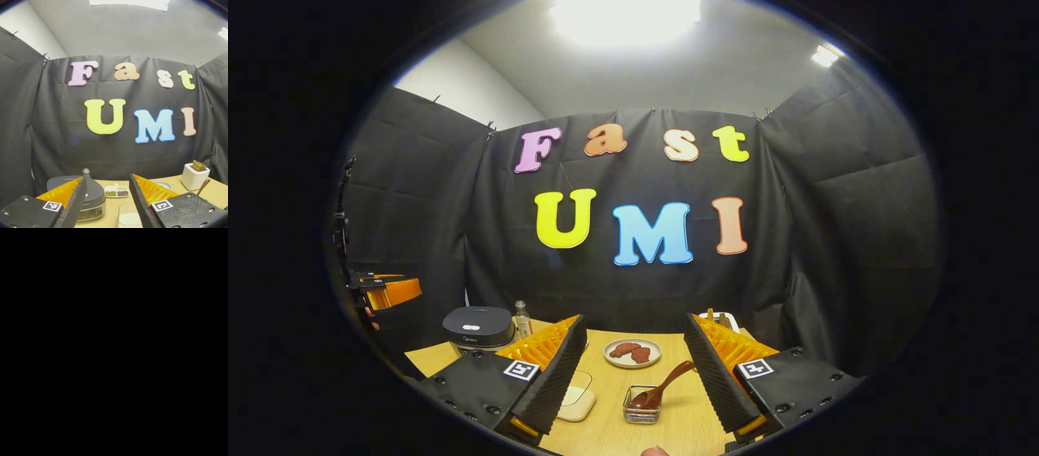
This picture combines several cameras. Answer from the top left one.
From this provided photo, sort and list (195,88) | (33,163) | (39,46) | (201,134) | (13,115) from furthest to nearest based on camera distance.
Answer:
(39,46) > (195,88) > (201,134) > (33,163) > (13,115)

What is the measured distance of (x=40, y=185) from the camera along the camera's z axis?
2.562 ft

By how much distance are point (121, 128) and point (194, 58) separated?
3120 millimetres

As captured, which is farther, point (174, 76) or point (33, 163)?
point (174, 76)

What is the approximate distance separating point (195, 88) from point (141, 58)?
29.58 inches

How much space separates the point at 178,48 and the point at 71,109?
9.488 feet

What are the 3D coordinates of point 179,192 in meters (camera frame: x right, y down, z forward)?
(0.422, 0.544, 0.464)

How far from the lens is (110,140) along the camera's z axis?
0.92 meters

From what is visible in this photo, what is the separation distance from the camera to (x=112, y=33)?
6.483 feet

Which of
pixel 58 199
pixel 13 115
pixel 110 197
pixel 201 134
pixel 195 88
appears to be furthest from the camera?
pixel 195 88

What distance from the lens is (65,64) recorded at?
3.645ft

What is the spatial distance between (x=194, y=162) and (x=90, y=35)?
10.004 ft

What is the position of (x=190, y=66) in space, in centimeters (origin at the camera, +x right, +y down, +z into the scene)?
(106.5, -76.2, 119.6)

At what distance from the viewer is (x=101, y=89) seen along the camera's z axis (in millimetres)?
1041

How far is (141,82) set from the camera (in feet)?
3.53

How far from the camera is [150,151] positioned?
2.972 feet

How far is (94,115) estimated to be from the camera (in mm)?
956

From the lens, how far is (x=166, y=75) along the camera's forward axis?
111.3cm

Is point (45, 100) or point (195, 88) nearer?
point (45, 100)

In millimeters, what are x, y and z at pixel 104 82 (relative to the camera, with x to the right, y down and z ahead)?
(-88, -348, 1066)

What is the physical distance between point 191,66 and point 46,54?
6.434 feet

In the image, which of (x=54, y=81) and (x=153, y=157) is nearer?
(x=153, y=157)

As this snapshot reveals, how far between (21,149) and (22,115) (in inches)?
13.74
